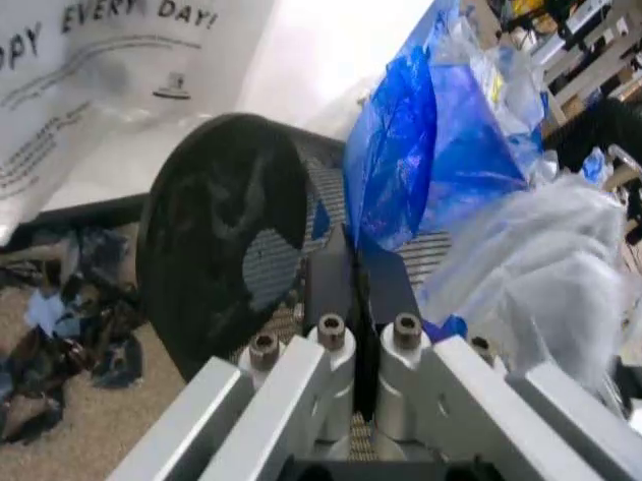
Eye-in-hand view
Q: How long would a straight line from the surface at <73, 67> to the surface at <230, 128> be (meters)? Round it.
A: 0.12
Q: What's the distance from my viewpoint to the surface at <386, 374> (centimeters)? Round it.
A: 9
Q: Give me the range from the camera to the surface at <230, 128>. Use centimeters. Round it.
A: 29
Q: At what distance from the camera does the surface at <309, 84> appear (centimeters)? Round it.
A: 50
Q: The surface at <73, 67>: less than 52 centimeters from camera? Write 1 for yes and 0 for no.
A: 1
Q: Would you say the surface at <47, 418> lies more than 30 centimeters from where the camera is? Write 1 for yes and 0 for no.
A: 1
